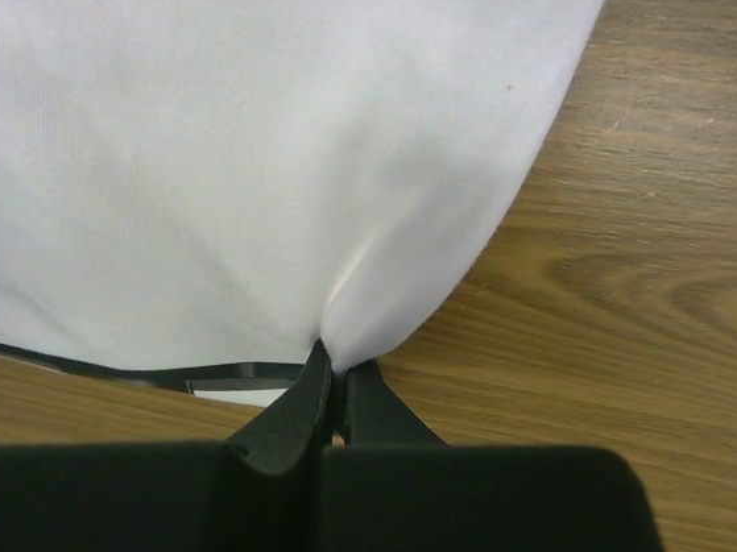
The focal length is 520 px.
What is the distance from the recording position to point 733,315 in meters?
0.123

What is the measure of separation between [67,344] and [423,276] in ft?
0.389

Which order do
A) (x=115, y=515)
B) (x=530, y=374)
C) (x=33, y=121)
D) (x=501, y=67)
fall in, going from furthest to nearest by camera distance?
(x=530, y=374) → (x=33, y=121) → (x=501, y=67) → (x=115, y=515)

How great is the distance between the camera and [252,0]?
95 millimetres

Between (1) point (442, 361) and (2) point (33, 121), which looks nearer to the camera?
(2) point (33, 121)

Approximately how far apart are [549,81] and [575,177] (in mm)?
24

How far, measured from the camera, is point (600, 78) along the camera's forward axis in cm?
9.8

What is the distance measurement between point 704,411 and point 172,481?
0.511ft

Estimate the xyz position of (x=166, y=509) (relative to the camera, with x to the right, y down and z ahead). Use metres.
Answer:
(-0.012, 0.014, 0.031)

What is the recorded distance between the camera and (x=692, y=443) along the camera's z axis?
152 millimetres

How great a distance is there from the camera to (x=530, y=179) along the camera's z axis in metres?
0.112

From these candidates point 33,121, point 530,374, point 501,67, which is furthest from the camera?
point 530,374

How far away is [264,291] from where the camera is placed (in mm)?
134

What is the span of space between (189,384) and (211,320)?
35 millimetres

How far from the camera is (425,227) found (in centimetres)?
11.5

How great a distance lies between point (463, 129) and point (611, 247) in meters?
0.046

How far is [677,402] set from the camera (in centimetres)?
14.3

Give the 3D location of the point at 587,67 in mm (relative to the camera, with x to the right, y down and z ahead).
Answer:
(41, -39, 97)

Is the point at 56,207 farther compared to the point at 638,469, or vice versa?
the point at 638,469

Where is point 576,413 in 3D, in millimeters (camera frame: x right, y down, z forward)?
(62, 41, 152)

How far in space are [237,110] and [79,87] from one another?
0.035 metres

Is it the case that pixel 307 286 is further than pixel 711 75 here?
Yes

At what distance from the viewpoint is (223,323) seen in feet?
0.478
